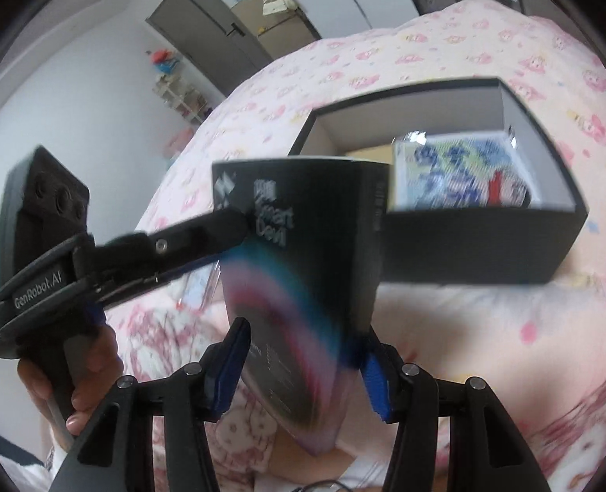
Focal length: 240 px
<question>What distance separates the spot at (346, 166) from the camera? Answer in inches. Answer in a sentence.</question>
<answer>The spot at (346, 166) has a depth from the camera of 2.7 inches.</answer>
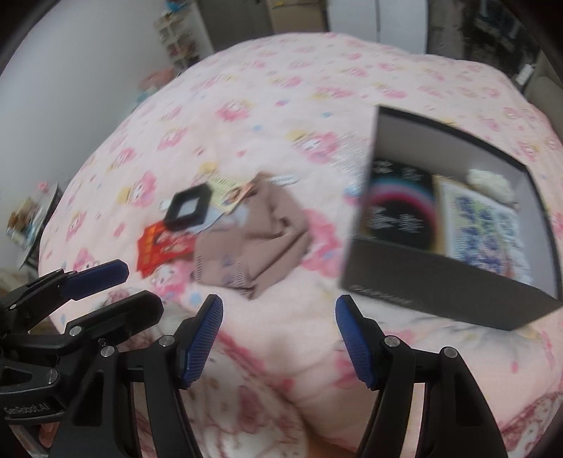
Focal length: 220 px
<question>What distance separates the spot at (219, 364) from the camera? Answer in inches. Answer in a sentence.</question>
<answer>The spot at (219, 364) has a depth from the camera of 6.3 inches.</answer>
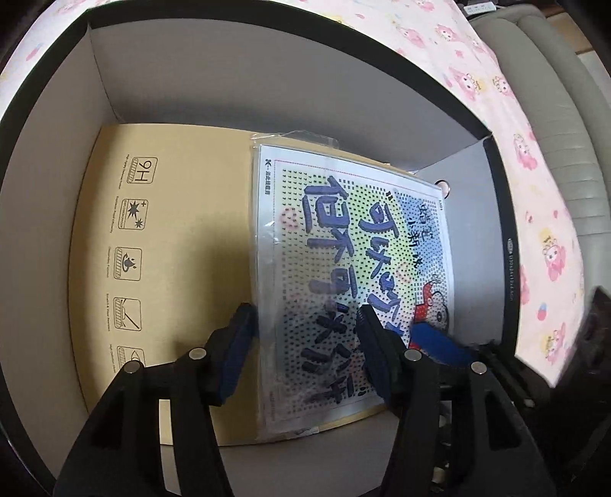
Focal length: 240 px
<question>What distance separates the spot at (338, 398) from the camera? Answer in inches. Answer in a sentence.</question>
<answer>The spot at (338, 398) has a depth from the camera of 5.1 inches.</answer>
